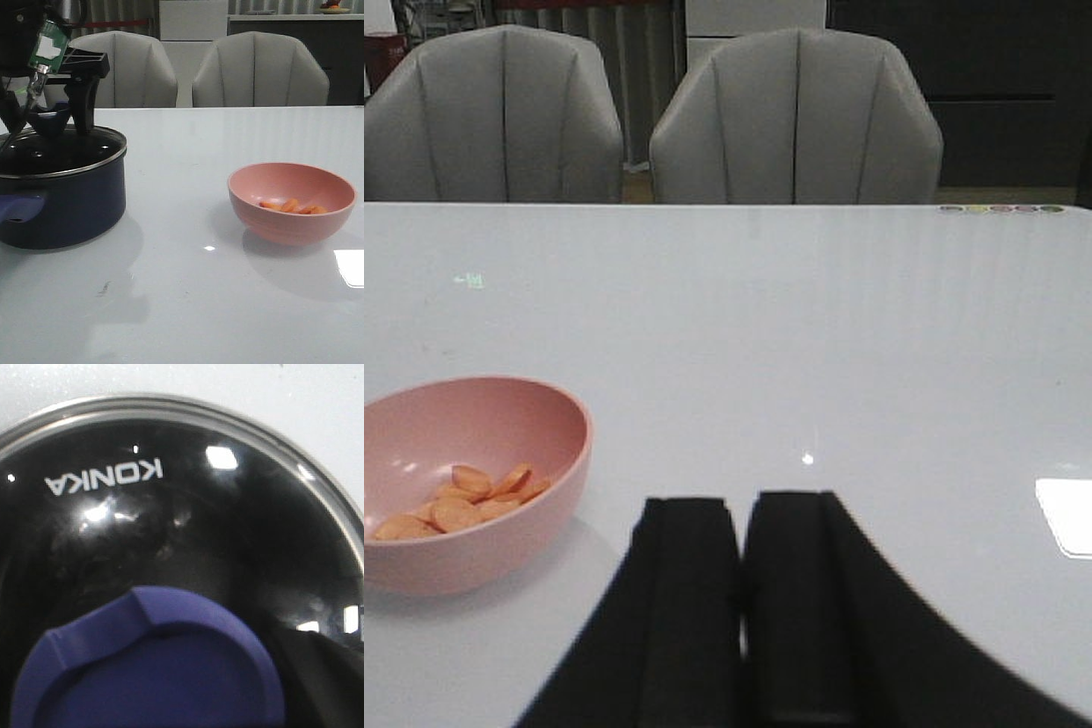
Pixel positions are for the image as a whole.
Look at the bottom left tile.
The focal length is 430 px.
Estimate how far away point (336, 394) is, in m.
0.226
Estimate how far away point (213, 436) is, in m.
0.138
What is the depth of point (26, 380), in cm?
22.1
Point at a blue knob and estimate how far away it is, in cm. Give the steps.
Pixel: (145, 694)
Edges: (15, 686), (281, 686)
Apparent size = 281 - 15 = 266 px
Physical size ≈ 5.8 cm
Depth = focal length * physical size / apparent size = 430 * 5.8 / 266 = 9.4 cm
